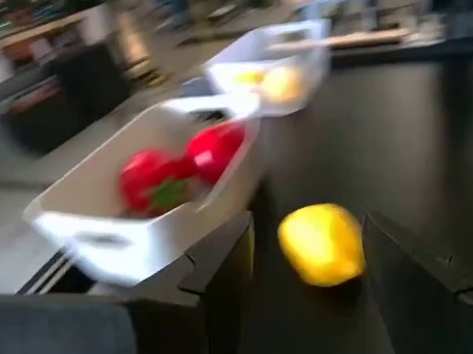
If the image is given a quarter turn counterclockwise, would the yellow lemon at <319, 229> end up below or above the tomato at <156, 173>?
Answer: above
Would moving the tomato at <156, 173> leftward in the camera view bring it horizontally closer to the yellow lemon?
Answer: no
